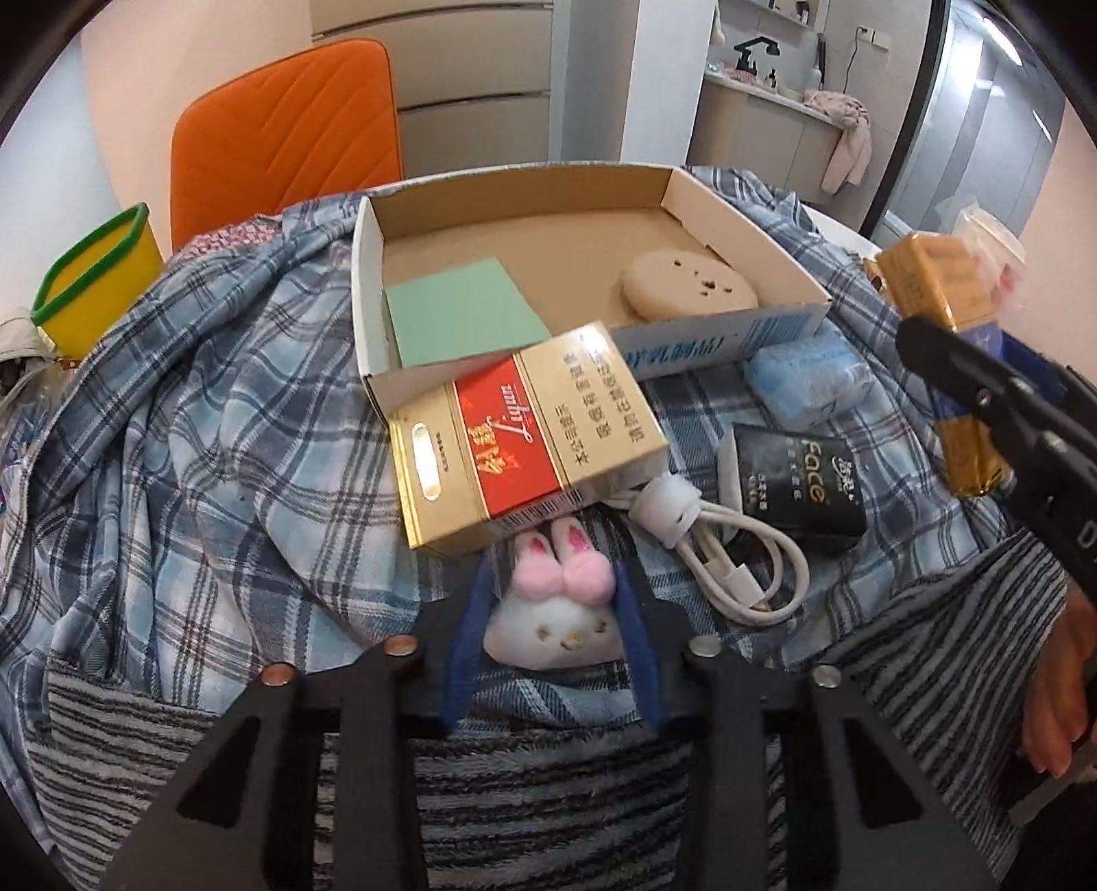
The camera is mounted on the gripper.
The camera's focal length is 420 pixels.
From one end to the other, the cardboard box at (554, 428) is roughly 86 millimeters.
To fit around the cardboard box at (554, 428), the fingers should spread 57 millimeters.
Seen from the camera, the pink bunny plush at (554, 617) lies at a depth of 111 millimeters.
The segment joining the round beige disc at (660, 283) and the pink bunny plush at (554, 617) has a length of 184 millimeters.
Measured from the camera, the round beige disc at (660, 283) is 213 millimeters away.
